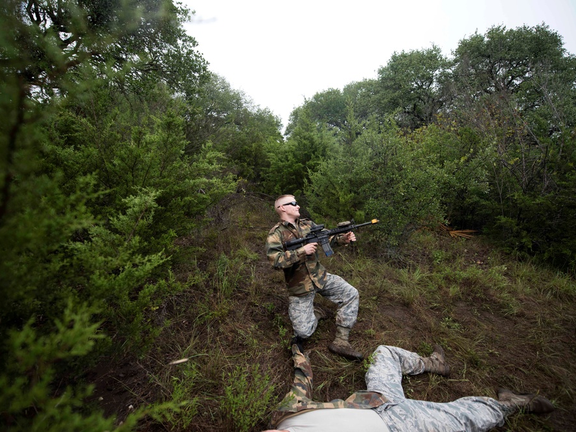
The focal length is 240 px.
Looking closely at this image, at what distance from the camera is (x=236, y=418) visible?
171 centimetres

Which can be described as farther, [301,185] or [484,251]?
[301,185]

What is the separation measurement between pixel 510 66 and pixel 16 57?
2111cm

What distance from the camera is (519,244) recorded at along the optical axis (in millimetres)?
4780

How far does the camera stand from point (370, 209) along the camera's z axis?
4.33 meters

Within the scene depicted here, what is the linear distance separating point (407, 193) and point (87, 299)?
14.3 ft

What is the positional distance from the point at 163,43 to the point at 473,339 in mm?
8631

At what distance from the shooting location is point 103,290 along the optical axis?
1327 millimetres

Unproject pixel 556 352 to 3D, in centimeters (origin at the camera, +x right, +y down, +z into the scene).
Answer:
(298, 151, 262)

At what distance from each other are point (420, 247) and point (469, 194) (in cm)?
225

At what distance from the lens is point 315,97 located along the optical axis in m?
30.5

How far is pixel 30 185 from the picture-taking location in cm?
106

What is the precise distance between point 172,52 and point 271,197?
15.2 ft

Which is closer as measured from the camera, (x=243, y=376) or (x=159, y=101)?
(x=243, y=376)

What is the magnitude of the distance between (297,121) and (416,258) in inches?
197

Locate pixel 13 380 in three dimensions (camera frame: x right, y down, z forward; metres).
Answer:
(-1.21, 0.73, 1.05)

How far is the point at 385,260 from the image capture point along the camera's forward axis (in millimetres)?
4469

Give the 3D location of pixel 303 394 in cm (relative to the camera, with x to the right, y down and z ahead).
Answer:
(12, 144, 191)

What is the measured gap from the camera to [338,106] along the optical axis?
29.5m

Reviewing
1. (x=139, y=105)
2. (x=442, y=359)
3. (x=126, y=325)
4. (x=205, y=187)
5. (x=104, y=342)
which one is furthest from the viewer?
(x=139, y=105)

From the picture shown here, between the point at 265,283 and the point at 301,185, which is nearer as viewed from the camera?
the point at 265,283

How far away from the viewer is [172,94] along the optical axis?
5994 mm

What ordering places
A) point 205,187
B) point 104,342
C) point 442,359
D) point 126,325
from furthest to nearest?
point 205,187 → point 442,359 → point 126,325 → point 104,342
